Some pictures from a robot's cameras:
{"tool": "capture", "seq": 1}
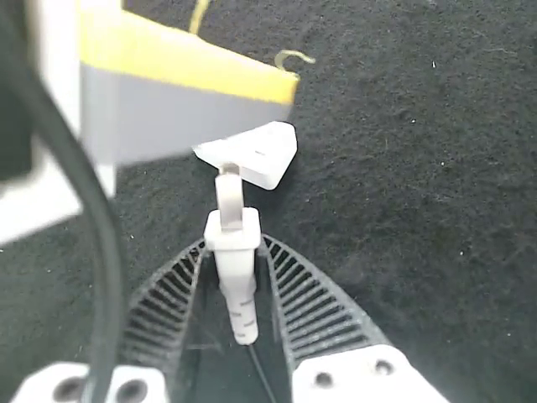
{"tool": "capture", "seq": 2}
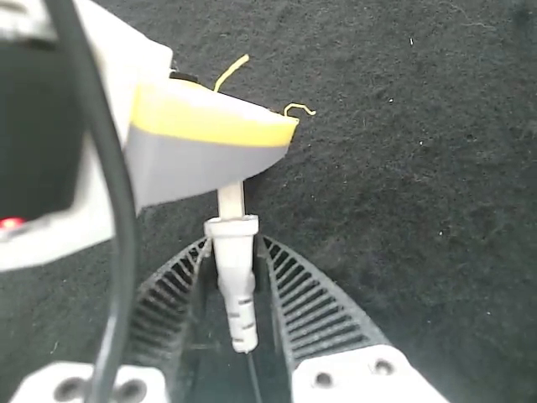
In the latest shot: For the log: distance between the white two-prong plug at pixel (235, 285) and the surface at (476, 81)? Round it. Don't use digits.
Seventeen centimetres
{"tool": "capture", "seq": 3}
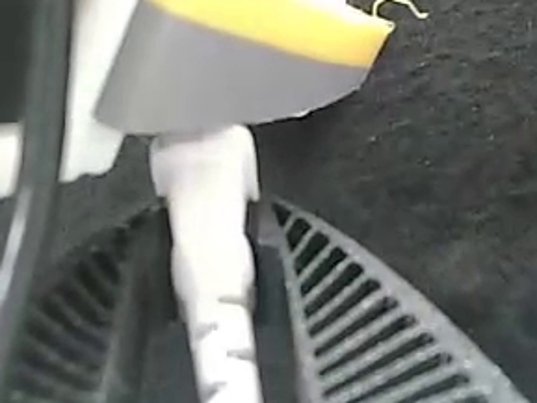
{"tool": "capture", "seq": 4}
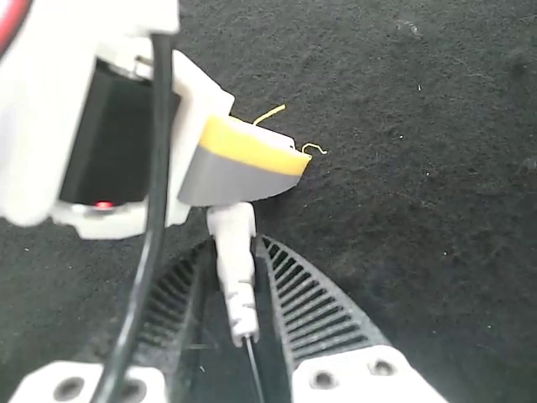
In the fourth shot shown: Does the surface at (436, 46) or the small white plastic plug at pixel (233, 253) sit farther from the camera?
The surface at (436, 46)
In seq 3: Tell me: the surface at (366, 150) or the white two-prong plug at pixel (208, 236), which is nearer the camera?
The white two-prong plug at pixel (208, 236)
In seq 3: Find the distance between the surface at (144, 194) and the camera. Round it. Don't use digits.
Twenty-one centimetres
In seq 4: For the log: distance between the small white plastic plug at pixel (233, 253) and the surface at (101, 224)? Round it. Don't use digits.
Four centimetres
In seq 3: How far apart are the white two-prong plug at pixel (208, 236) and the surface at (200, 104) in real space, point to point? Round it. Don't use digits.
Two centimetres
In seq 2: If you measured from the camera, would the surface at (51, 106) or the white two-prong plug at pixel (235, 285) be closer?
The surface at (51, 106)
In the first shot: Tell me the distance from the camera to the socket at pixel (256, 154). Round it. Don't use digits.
Eighteen centimetres
